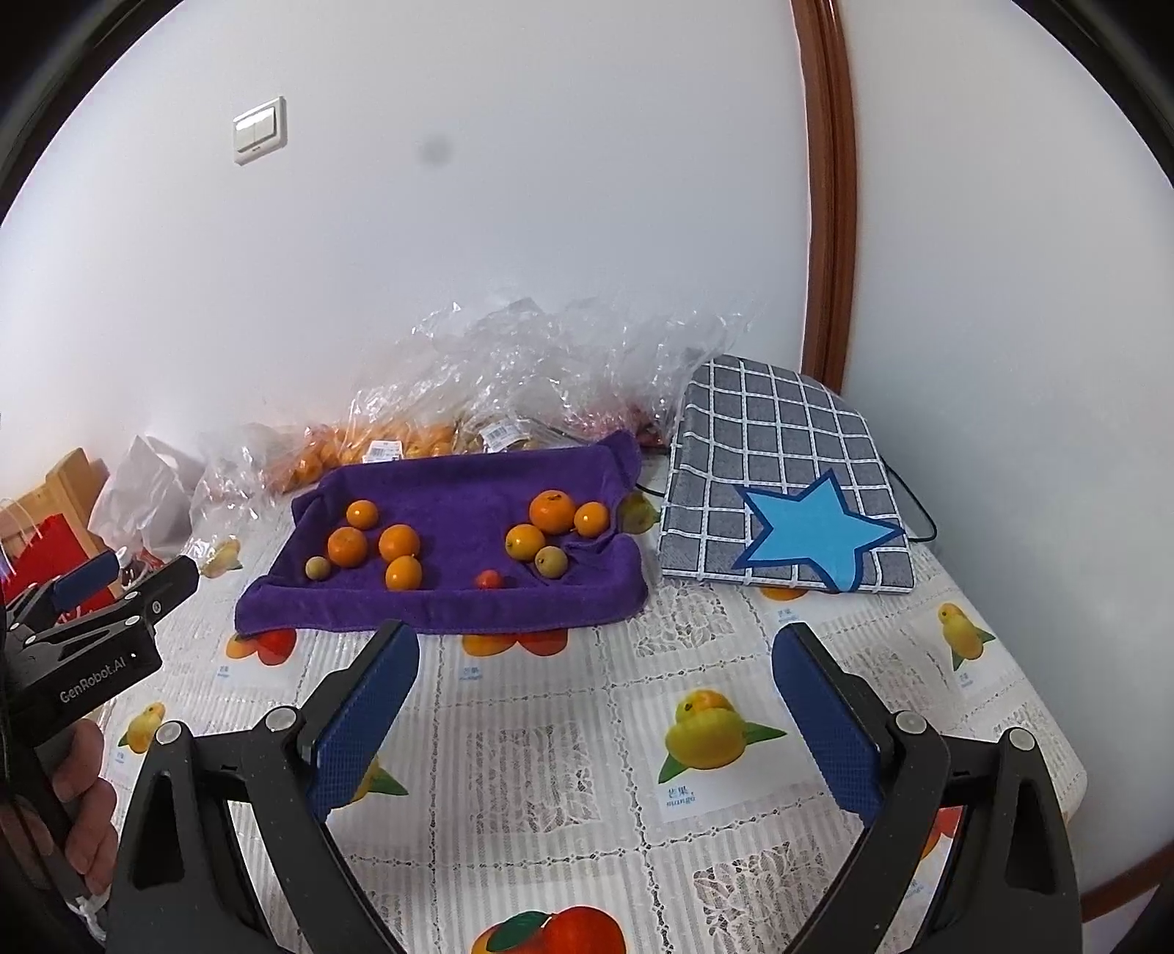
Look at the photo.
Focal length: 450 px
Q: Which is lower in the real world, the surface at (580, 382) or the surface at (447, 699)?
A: the surface at (447, 699)
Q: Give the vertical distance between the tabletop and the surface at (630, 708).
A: 0 millimetres
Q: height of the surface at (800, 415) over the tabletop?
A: 63 millimetres
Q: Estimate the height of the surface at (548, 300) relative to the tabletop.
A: 167 millimetres
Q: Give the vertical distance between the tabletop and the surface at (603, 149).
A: 381 millimetres
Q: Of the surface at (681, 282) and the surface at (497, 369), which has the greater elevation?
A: the surface at (681, 282)
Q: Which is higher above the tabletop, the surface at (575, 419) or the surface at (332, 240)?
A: the surface at (332, 240)
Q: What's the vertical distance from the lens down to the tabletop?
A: 277 millimetres
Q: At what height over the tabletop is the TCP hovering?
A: 173 millimetres
